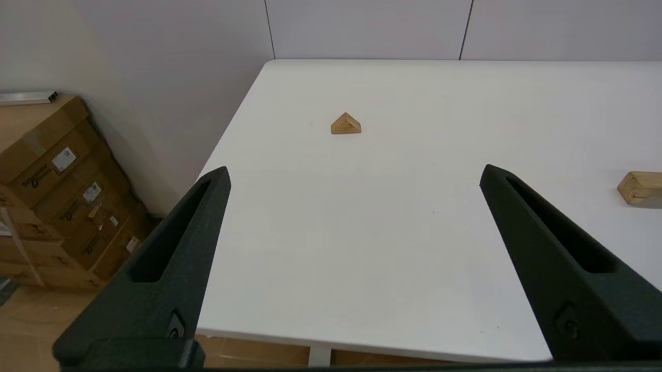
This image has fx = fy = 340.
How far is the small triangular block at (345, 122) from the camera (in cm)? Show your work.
Actual size ≈ 4.4 cm
Edges: (331, 124), (358, 122)
Size in the image = √((358 − 331)² + (124 − 122)²) = 27 px
Distance from the camera = focal length × actual size ÷ size in the image = 340 × 4.4 ÷ 27 = 55.4 cm
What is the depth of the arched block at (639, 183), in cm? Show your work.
Actual size ≈ 3.7 cm
Edges: (639, 171), (639, 203)
Size in the image = 203 − 171 = 32 px
Distance from the camera = focal length × actual size ÷ size in the image = 340 × 3.7 ÷ 32 = 39.3 cm
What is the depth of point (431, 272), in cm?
35.0
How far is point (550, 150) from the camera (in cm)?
48.1
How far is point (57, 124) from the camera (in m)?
0.880
